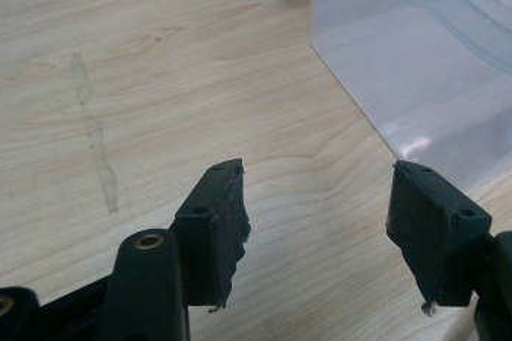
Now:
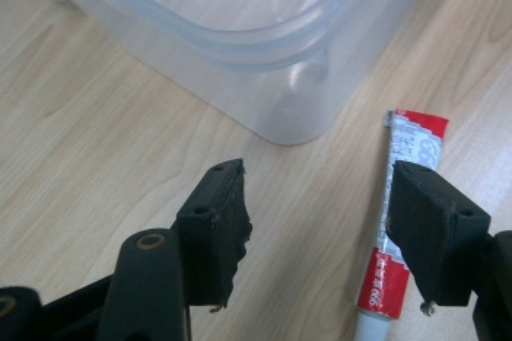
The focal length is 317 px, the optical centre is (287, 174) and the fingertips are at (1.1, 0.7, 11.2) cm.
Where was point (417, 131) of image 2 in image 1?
out of view
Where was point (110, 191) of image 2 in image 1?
[243, 139]
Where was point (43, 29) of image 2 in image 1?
[252, 3]
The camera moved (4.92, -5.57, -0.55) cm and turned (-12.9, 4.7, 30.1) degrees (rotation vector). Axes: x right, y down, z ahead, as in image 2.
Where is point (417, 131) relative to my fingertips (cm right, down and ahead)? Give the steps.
In image 1: out of view, so can't triangulate
Estimated depth ~ 17.3 cm
Right of the camera = (x - centre x) * depth / focal length = (417 - 287) * 17.3 / 317 = 7.1 cm
Down from the camera = (y - centre y) * depth / focal length = (131 - 174) * 17.3 / 317 = -2.3 cm
From the fingertips = (right, down, depth) - fingertips = (7.1, -2.3, 17.3) - (1.1, 0.7, 11.2) = (6.0, -3.0, 6.1) cm
Between the fingers? no
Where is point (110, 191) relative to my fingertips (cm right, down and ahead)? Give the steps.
In image 1: (243, 139)
Lens distortion: small
Corrected for the turn = (243, 139) rotated by (12.9, -4.7, -30.1) degrees = (183, 102)
Shift in y = 102 - 191 = -89 px
Pixels from centre = 102 - 174 = -72 px
Depth = (focal length * move down - pixels from centre * move ahead) / shift = (317 * (-5.57) - (-72) * (-0.55)) / (-89) = (-1765.69 - 39.6) / (-89) = -1805.29 / (-89) = 20.3 cm
Right of the camera = (x - centre x) * depth / focal length = (110 - 287) * 20.3 / 317 = -11.3 cm
Down from the camera = (y - centre y) * depth / focal length = (191 - 174) * 20.3 / 317 = 1.1 cm
From the fingertips = (right, down, depth) - fingertips = (-11.3, 1.1, 20.3) - (1.1, 0.7, 11.2) = (-12.4, 0.4, 9.1) cm
Between the fingers? no
